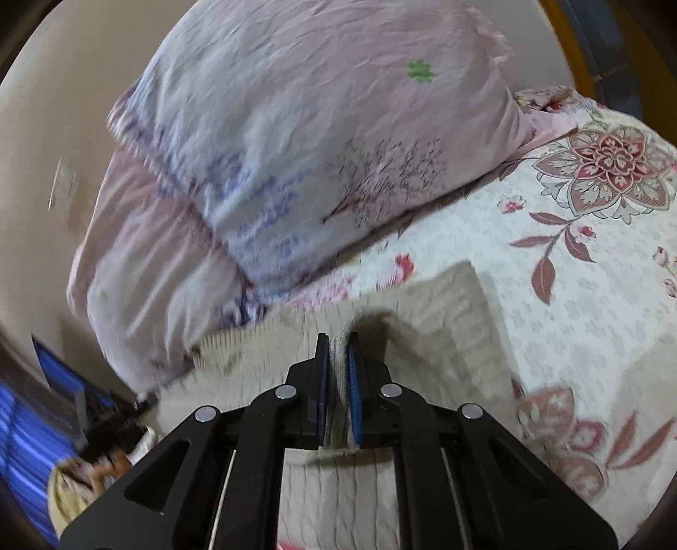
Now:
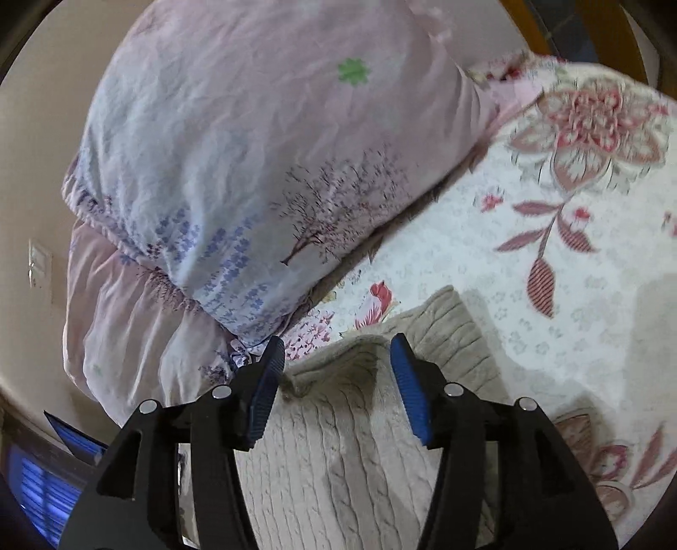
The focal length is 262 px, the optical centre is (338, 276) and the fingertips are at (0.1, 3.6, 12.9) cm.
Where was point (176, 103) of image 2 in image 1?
[257, 58]
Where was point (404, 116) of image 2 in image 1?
[455, 119]
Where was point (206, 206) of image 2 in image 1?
[263, 154]
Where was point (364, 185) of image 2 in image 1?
[409, 167]
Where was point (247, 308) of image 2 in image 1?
[274, 258]
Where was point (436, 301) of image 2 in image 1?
[454, 272]
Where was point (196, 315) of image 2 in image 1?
[220, 257]
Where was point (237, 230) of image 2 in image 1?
[288, 181]
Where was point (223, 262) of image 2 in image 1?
[265, 209]
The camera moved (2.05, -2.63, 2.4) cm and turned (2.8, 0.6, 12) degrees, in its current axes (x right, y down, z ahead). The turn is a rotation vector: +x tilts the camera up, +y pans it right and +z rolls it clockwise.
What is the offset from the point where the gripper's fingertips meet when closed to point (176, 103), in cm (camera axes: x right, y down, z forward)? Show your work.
Same point in image 1: (257, 58)
Lens distortion: too large to triangulate
Estimated depth ≈ 14.8 cm
Right of the camera ≈ -13.3 cm
Down from the camera ≈ -14.1 cm
Offset = (right, down, depth) − fingertips = (-13.3, -14.1, 14.8) − (0.1, 3.6, 12.9) = (-13.4, -17.7, 1.9) cm
Is that point where the fingertips would close? no
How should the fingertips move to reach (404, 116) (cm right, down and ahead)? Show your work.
Same point in image 1: (455, 119)
Lens distortion: too large to triangulate
Estimated depth ≈ 16.6 cm
Right of the camera ≈ 5.0 cm
Down from the camera ≈ -12.0 cm
Offset = (right, down, depth) − fingertips = (5.0, -12.0, 16.6) − (0.1, 3.6, 12.9) = (4.9, -15.6, 3.7) cm
Is that point where the fingertips would close? no
